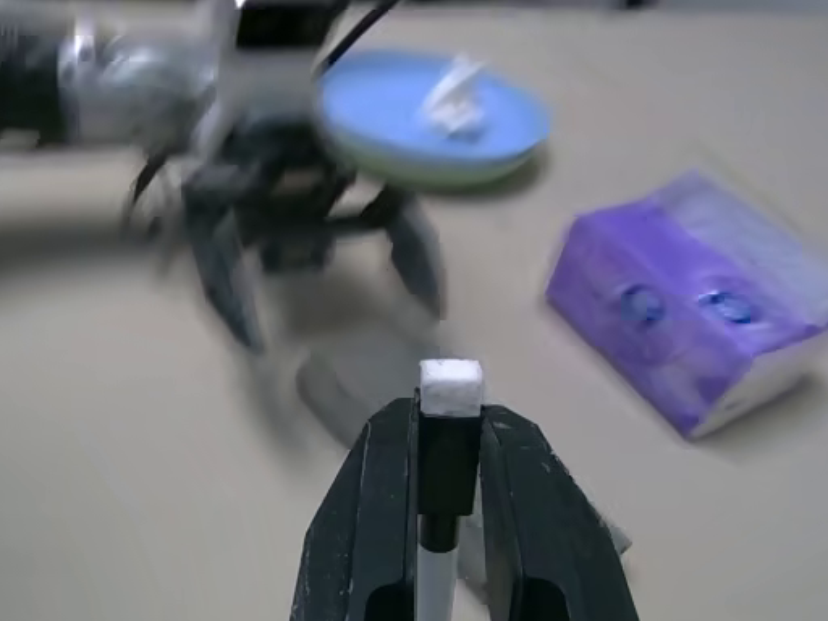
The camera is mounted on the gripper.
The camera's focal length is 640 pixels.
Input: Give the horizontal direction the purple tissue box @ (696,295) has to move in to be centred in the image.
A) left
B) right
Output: A) left
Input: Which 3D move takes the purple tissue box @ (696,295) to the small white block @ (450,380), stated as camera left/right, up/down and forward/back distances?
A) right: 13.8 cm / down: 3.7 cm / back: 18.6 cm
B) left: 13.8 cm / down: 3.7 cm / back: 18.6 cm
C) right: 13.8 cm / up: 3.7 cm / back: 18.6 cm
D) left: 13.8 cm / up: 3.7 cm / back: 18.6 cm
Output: B) left: 13.8 cm / down: 3.7 cm / back: 18.6 cm
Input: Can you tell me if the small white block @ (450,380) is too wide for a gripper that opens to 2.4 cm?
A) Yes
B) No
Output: B) No
